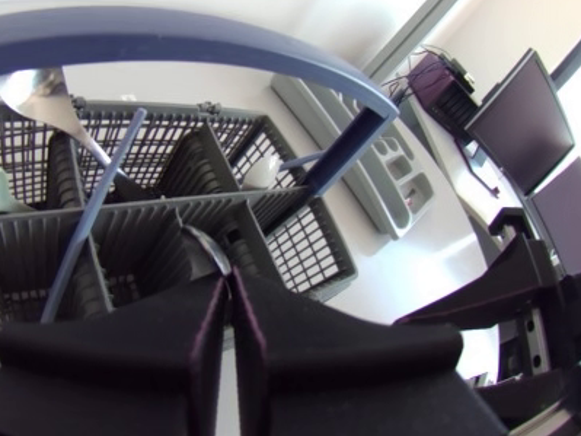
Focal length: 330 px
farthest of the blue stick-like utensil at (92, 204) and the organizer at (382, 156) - the organizer
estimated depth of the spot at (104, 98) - 312 mm
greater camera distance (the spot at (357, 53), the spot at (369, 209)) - the spot at (357, 53)
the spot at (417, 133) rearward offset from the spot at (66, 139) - 1055 mm
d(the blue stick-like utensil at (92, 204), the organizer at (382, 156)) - 503 mm
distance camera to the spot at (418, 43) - 799 mm
